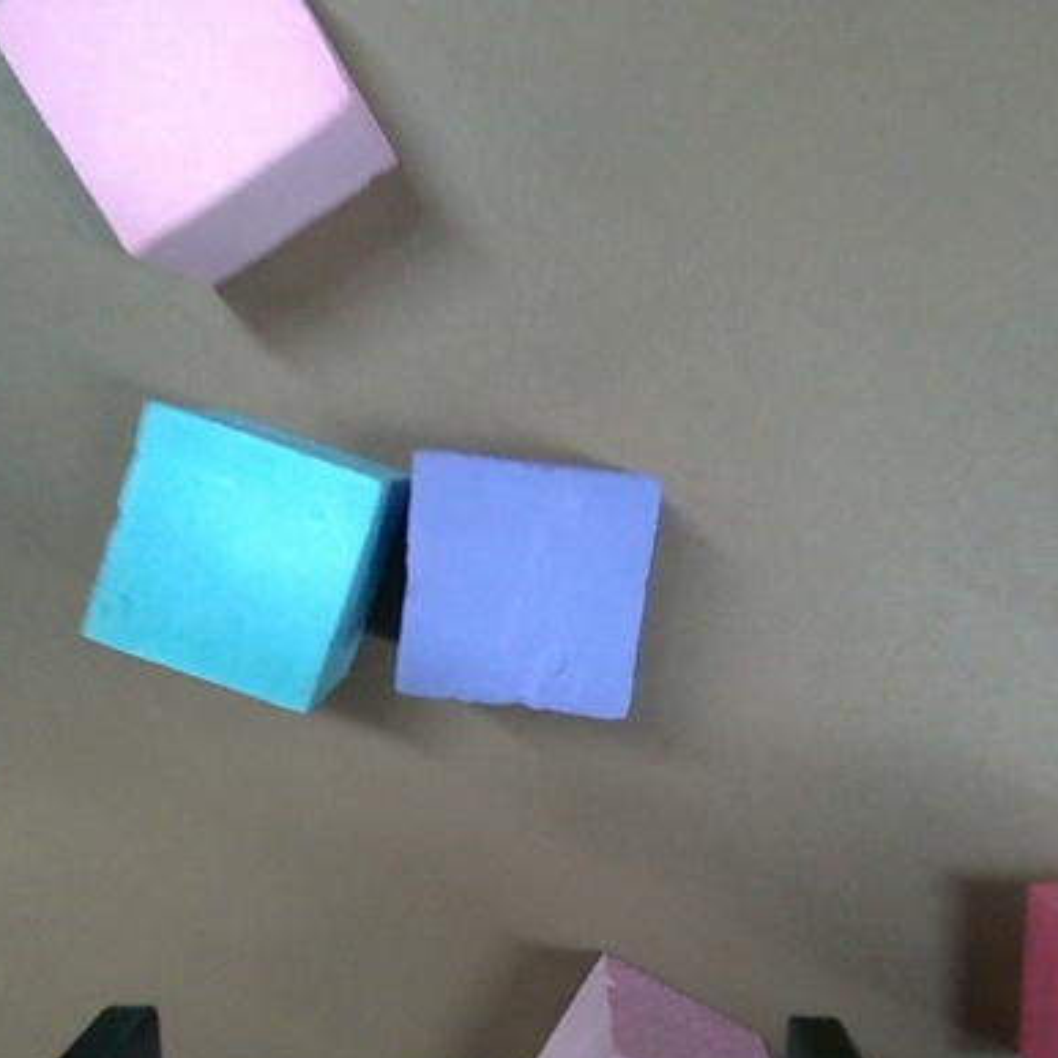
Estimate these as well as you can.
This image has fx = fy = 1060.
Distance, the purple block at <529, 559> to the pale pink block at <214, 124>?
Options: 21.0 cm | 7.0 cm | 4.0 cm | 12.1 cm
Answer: 12.1 cm
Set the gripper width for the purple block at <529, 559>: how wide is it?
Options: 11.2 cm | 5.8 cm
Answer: 5.8 cm
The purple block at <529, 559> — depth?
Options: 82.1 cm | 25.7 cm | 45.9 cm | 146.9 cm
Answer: 25.7 cm
